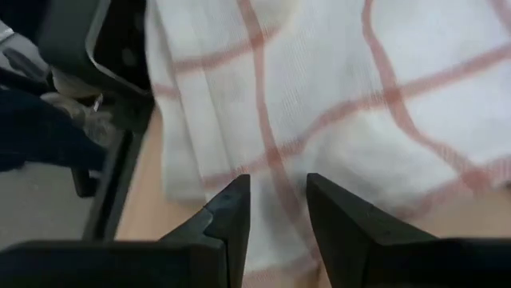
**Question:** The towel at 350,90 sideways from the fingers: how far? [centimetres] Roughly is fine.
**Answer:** Right: 3 centimetres

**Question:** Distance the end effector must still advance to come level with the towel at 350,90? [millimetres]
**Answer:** 14 millimetres

